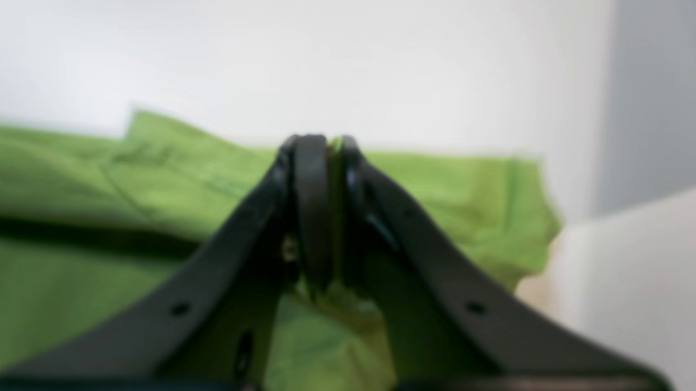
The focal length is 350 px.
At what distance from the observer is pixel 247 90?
166 millimetres

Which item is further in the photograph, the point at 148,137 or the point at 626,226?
the point at 626,226

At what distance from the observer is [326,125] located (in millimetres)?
171

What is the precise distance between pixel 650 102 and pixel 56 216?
31.3cm

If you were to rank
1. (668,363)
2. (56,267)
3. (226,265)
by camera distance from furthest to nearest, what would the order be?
(668,363) > (56,267) > (226,265)

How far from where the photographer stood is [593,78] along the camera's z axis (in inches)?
8.16

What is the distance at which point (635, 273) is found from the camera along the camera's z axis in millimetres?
192

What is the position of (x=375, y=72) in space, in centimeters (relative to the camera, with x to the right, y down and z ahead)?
(1.4, -6.3, 18.0)

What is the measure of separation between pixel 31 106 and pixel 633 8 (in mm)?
336

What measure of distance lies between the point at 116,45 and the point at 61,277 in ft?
0.347

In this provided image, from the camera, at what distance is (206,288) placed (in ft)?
0.200

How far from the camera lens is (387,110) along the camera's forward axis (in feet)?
0.585

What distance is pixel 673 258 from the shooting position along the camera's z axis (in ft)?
0.650

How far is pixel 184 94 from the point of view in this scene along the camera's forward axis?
6.29 inches

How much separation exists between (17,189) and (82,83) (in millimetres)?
53

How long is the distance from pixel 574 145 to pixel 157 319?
215 millimetres

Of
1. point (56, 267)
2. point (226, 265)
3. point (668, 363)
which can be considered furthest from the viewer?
point (668, 363)

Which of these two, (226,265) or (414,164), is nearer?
(226,265)

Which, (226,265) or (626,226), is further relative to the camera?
(626,226)

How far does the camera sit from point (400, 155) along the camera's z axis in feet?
0.565

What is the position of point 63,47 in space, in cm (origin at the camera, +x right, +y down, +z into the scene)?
(-13.0, -6.8, 15.2)

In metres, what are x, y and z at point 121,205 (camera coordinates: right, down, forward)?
(-0.093, 0.004, 0.140)

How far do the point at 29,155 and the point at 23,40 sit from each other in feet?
0.191
